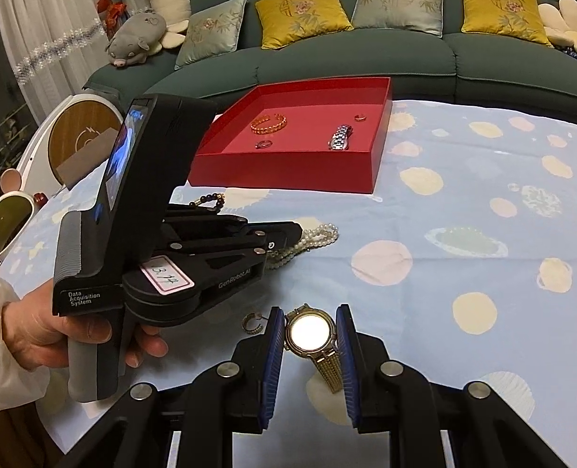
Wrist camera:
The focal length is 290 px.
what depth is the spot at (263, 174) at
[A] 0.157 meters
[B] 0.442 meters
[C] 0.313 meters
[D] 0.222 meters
C
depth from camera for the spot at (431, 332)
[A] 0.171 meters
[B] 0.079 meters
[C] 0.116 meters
A
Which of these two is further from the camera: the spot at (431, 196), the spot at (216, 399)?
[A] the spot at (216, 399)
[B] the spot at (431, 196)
B
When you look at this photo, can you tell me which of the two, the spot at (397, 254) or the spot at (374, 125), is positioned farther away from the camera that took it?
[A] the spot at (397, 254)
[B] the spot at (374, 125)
B
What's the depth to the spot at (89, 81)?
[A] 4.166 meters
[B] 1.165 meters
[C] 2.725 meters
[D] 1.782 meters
B
